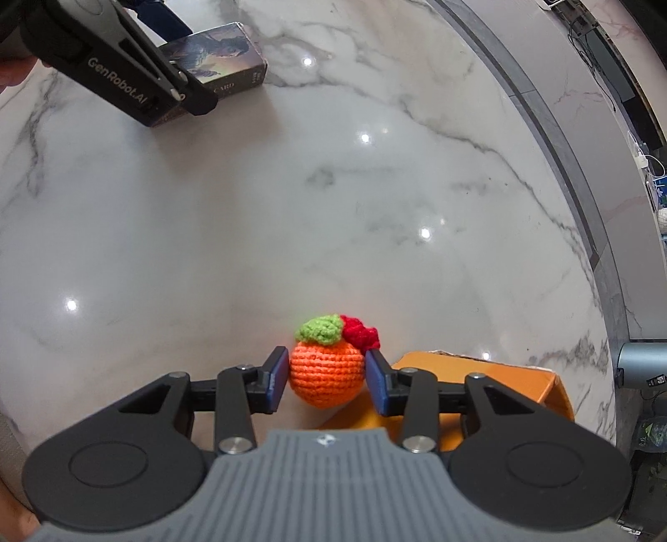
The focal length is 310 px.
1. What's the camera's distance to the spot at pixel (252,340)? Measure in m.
0.17 m
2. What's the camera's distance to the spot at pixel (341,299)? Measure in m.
0.19 m
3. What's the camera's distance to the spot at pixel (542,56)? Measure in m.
0.82 m
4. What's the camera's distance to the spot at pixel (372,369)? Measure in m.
0.11 m
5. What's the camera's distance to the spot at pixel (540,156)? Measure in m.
0.27 m
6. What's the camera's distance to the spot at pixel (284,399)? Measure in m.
0.17 m
